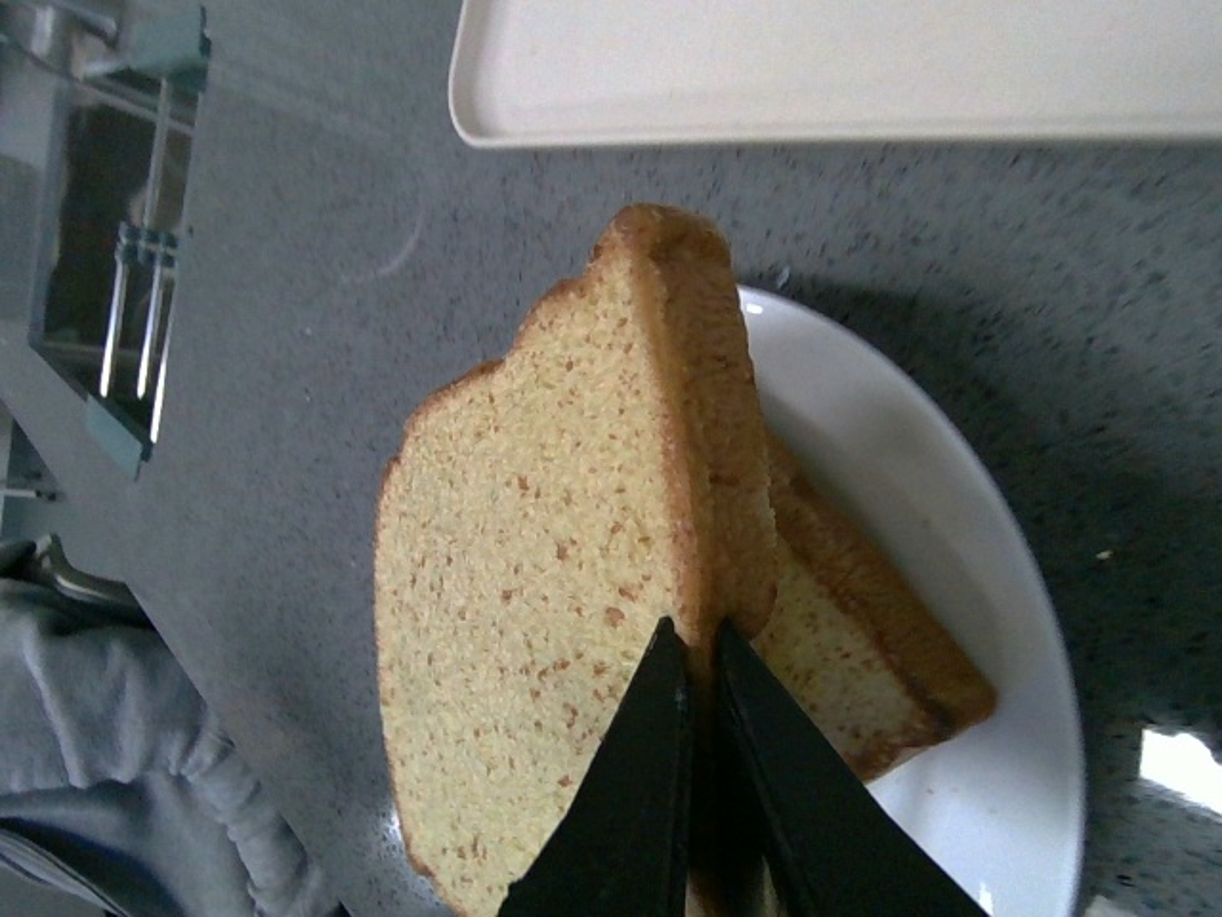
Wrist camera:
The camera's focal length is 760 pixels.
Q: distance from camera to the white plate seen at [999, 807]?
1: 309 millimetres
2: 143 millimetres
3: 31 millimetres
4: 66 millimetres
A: 2
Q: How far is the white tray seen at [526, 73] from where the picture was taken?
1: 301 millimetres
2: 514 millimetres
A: 1
